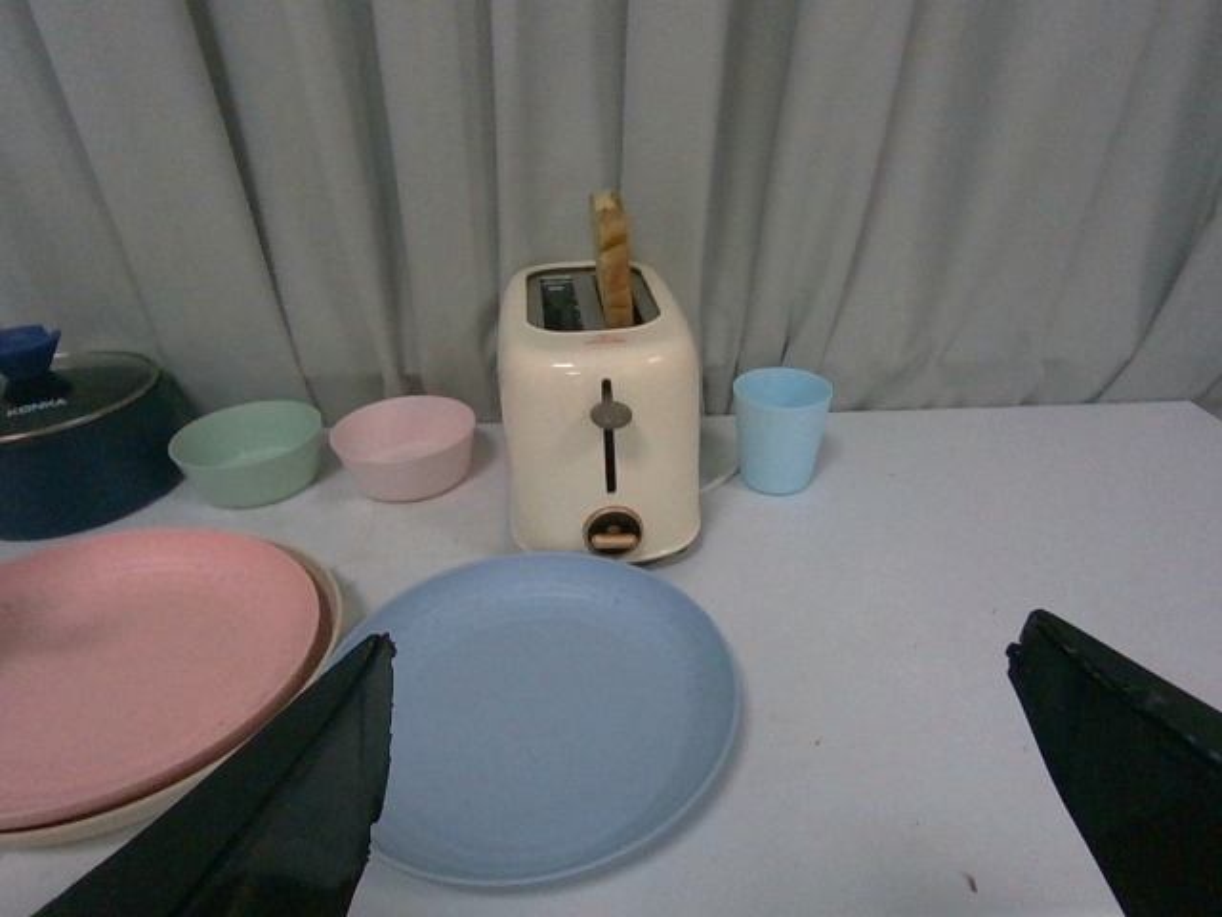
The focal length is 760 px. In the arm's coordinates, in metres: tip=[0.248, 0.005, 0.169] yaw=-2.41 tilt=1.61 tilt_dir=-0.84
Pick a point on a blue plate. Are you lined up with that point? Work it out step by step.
Blue plate: pixel (566, 686)
Spot straight below the gripper: below the picture
Gap right in the picture ≈ -0.043 m
Gap up in the picture ≈ 0.251 m
Picture right, in the arm's axes = (cos(yaw), sin(yaw)) = (cos(-2.41), sin(-2.41)) = (-0.744, -0.668)
Picture up, in the arm's axes = (-sin(yaw), cos(yaw)) = (0.668, -0.744)
Move = gap right × picture right + gap up × picture up = -0.043 × (-0.744, -0.668) + 0.251 × (0.668, -0.744) = (0.200, -0.158) m
New position = tip + move = (0.248, 0.005) + (0.200, -0.158) = (0.448, -0.153) m
Length of the move = √(0.200² + (-0.158)²) = 0.255 m
Lined up (within 0.02 m)? 0.255 ≥ 0.02, so no
